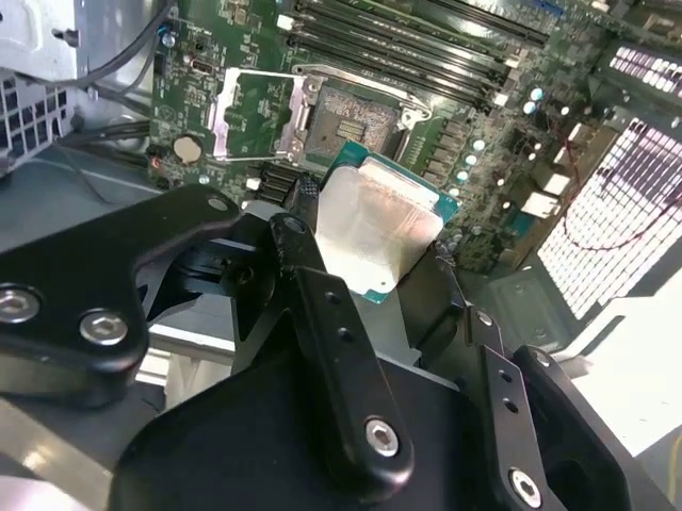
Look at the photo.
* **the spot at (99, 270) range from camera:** 2.7 inches
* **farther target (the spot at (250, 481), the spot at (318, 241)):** the spot at (318, 241)
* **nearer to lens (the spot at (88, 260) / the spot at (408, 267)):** the spot at (88, 260)
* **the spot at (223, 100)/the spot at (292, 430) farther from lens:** the spot at (223, 100)
